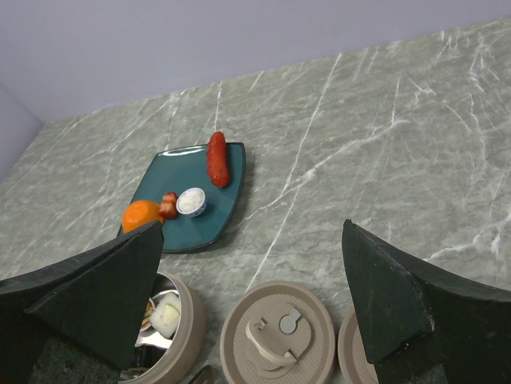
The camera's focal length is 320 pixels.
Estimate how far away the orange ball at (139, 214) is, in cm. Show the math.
Real size ≈ 5.2 cm
Endpoints: (122, 219), (158, 209)
Apparent size = √((158 - 122)² + (219 - 209)²) = 37 px
Depth = focal length × real size / apparent size = 320 × 5.2 / 37 = 45.0 cm
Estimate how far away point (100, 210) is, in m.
0.537
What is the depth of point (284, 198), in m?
0.417
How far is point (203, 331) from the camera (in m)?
0.330
